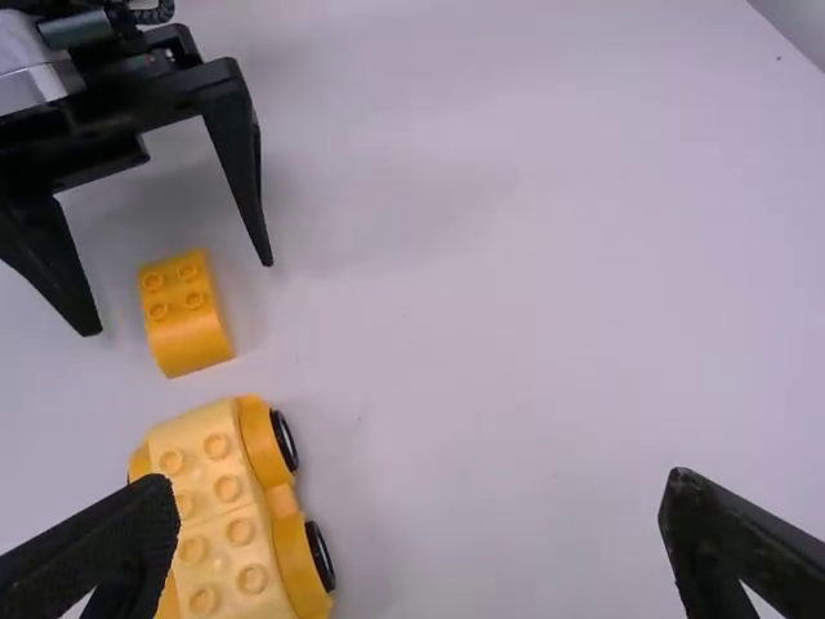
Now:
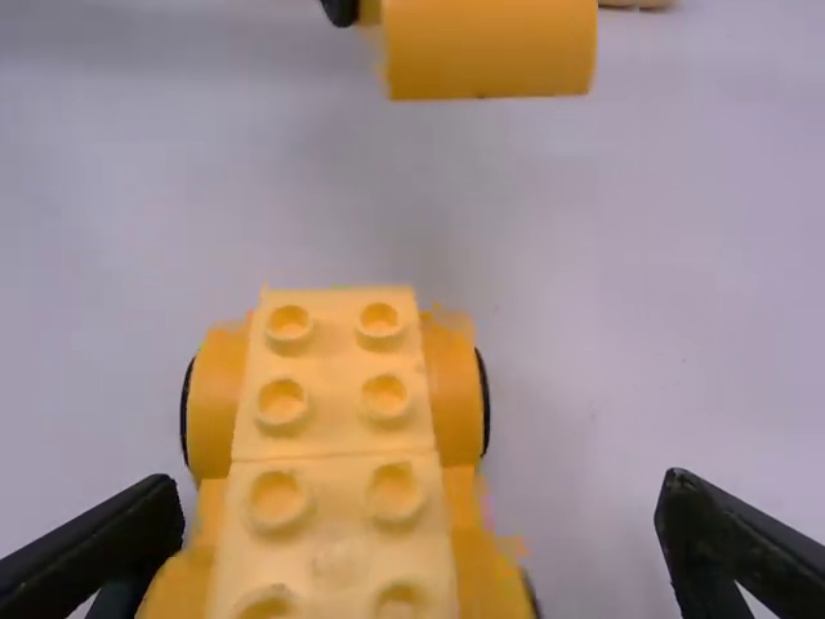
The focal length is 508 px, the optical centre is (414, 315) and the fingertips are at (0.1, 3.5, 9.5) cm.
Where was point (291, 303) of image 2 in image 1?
[168, 450]
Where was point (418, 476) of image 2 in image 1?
[247, 519]
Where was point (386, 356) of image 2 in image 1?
[222, 460]
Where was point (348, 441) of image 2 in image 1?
[214, 512]
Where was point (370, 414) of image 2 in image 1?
[221, 497]
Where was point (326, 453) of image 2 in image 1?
[205, 520]
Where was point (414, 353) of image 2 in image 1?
[236, 453]
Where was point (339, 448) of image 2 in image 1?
[211, 517]
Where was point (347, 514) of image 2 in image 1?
[220, 545]
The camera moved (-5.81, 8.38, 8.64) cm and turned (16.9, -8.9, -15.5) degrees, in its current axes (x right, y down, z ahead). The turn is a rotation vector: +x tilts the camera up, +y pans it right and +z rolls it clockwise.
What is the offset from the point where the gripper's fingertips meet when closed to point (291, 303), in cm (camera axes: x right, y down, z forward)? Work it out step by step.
Match in image 1: (168, 450)
Lens distortion: small
Without the rotation = (168, 450) rotated by (-16.9, 8.9, 15.5) degrees = (190, 544)
Disparity in y = 544 − 303 = 241 px
Pixels from centre = 544 − 315 = 229 px
Depth = (focal length × move down − pixels from centre × move ahead) / disparity = (508 × 8.38 − 229 × 8.64) / 241 = (4257.04 − 1978.56) / 241 = 2278.48 / 241 = 9.5 cm
Right of the camera = (x − centre x) × depth / focal length = (291 − 414) × 9.5 / 508 = -2.3 cm
Down from the camera = (y − centre y) × depth / focal length = (303 − 315) × 9.5 / 508 = -0.2 cm
Offset = (right, down, depth) − fingertips = (-2.3, -0.2, 9.5) − (0.1, 3.5, 9.5) = (-2.4, -3.7, 0.0) cm
Between the fingers? no
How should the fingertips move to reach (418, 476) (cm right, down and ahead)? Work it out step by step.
Match in image 1: (247, 519)
Lens distortion: small
Without the rotation = (247, 519) rotated by (-16.9, 8.9, 15.5) degrees = (236, 652)
Disparity in x = 236 − 418 = -182 px
Pixels from centre = 236 − 414 = -178 px
Depth = (focal length × move right − pixels from centre × move ahead) / disparity = (508 × (-5.81) − (-178) × 8.64) / (-182) = (-2951.48 − (-1537.92)) / (-182) = -1413.56 / (-182) = 7.8 cm
Right of the camera = (x − centre x) × depth / focal length = (418 − 414) × 7.8 / 508 = 0.1 cm
Down from the camera = (y − centre y) × depth / focal length = (476 − 315) × 7.8 / 508 = 2.5 cm
Offset = (right, down, depth) − fingertips = (0.1, 2.5, 7.8) − (0.1, 3.5, 9.5) = (0.0, -1.0, -1.7) cm
Between the fingers? maybe
